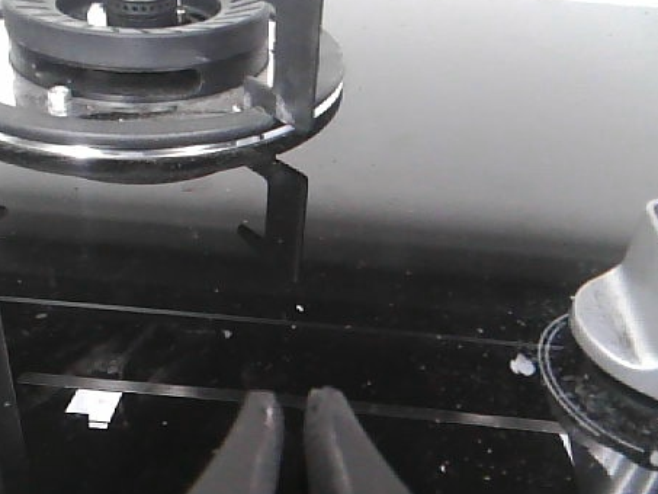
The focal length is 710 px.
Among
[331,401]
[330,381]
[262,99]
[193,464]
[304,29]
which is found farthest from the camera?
[262,99]

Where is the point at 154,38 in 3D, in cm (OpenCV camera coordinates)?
(-6.9, -8.3, 28.2)

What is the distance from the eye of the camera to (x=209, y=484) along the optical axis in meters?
0.083

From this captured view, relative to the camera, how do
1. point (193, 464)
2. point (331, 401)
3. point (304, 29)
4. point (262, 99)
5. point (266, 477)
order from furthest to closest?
point (262, 99) > point (304, 29) > point (193, 464) > point (331, 401) > point (266, 477)

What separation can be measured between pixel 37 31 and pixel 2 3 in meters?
0.030

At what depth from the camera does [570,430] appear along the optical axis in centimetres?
17.7

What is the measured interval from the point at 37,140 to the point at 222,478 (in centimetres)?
21.5

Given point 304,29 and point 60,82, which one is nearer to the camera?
point 304,29

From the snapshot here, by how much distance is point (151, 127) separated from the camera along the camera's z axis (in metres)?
0.271

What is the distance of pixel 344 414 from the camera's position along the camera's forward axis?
103 millimetres

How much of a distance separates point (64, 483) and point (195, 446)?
29mm

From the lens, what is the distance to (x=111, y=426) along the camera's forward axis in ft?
0.559

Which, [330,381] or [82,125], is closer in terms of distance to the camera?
[330,381]

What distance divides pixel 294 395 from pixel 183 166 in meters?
0.120

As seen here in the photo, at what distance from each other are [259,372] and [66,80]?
171 millimetres

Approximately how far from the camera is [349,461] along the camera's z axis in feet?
0.293

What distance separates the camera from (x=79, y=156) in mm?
264

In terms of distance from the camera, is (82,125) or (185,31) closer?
(82,125)

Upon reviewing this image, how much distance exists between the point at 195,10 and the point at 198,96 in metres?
0.067

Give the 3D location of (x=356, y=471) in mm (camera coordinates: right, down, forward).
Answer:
(3, 27, 87)

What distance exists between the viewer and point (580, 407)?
0.599 feet

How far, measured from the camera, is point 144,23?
0.311 m

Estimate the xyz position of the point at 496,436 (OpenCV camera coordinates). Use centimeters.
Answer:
(4.0, 4.5, 17.5)
